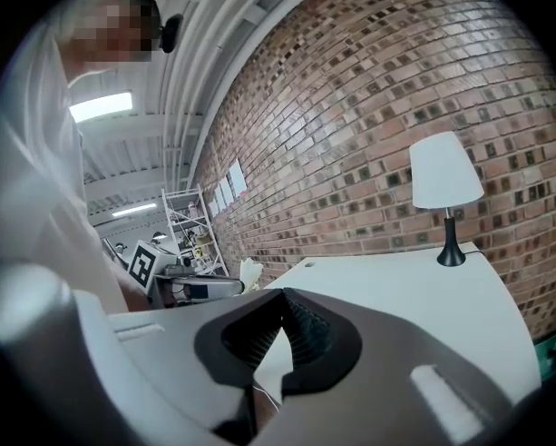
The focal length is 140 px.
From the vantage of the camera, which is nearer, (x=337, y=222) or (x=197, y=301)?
(x=197, y=301)

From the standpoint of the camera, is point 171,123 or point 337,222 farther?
point 171,123

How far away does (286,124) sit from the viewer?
686 millimetres

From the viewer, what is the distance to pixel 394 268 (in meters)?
0.373

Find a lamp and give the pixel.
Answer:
(446, 172)

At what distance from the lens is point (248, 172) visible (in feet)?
3.477

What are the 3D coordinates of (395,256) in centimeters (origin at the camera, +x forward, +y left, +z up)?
(43.4, -46.1, -13.4)

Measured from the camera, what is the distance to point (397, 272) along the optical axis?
0.348m

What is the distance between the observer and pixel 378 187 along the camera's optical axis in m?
0.457

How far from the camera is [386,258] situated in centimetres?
45.1

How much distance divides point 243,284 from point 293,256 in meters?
0.755

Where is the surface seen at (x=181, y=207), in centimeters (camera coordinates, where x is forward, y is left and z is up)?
(229.8, 181.6, 29.0)

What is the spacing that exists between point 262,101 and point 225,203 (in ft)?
3.664

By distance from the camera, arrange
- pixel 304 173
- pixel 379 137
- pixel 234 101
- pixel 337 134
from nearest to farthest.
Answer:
1. pixel 379 137
2. pixel 337 134
3. pixel 304 173
4. pixel 234 101

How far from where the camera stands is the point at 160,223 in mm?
3315

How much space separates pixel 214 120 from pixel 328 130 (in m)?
1.496

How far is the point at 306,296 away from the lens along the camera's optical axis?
8.9 centimetres

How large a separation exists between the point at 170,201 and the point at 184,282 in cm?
239.3
